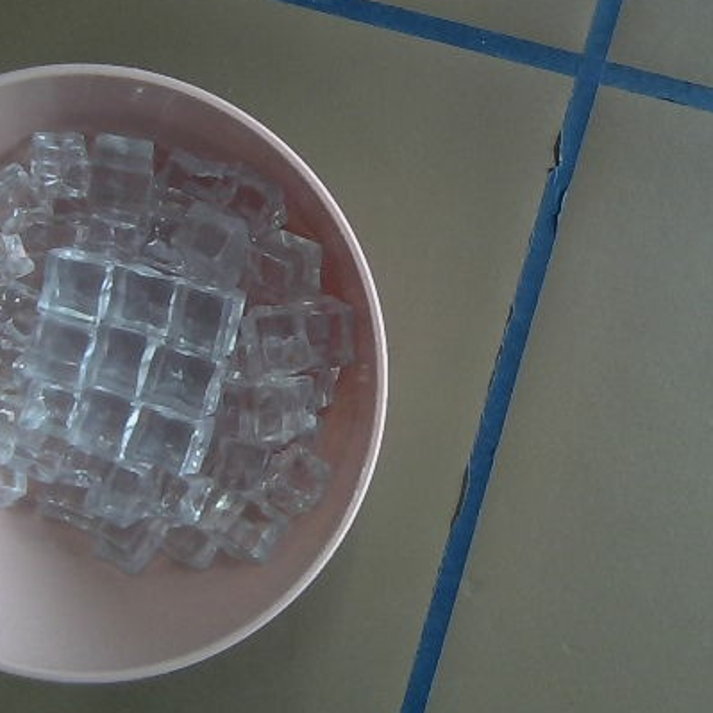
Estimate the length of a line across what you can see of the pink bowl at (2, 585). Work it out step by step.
Physical size ≈ 20.0 cm
Edge pixels: (108, 67), (108, 679)
Apparent size = 679 - 67 = 612 px
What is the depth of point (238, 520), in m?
0.32
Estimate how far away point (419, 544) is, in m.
0.36
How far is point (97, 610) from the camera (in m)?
0.31
